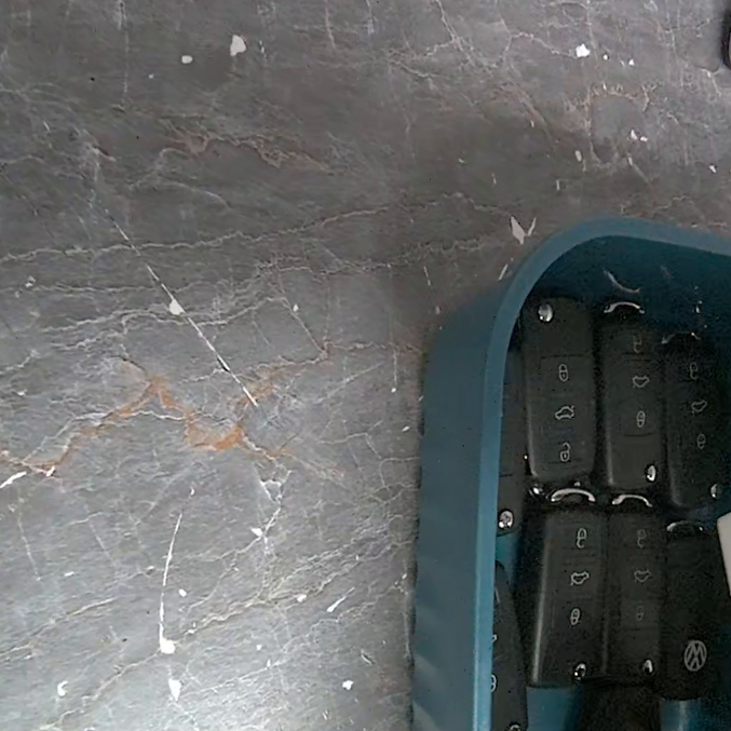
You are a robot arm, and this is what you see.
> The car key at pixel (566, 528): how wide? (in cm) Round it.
roughly 3 cm
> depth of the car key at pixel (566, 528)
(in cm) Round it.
Close to 26 cm.
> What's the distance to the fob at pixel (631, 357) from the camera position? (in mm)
Around 277 mm.
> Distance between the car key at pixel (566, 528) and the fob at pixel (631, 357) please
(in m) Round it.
Best guess: 0.07 m.
